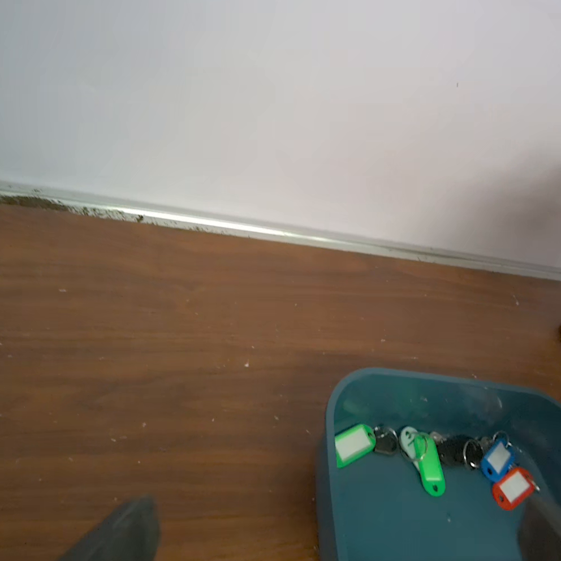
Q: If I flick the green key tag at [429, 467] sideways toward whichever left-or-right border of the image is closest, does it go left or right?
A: Right.
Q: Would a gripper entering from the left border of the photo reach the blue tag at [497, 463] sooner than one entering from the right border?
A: No.
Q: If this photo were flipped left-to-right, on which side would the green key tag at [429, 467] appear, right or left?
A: Left.
